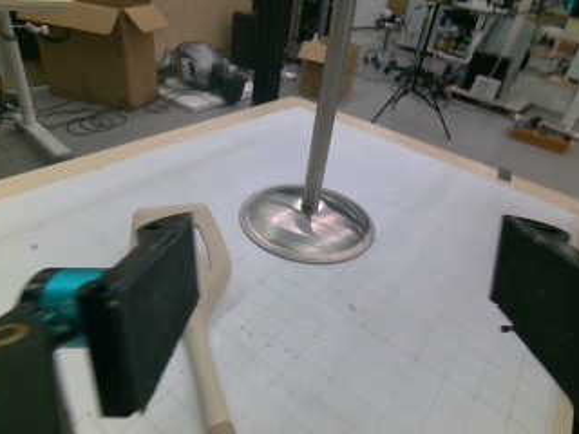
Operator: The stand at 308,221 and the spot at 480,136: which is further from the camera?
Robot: The spot at 480,136
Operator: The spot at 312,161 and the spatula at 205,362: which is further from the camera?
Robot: The spot at 312,161
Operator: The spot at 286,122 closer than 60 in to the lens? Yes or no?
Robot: Yes
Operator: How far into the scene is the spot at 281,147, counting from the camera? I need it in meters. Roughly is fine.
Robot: 0.59 m
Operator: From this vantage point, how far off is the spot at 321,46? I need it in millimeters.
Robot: 2699 mm
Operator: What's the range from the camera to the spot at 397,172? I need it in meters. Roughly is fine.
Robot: 0.57 m
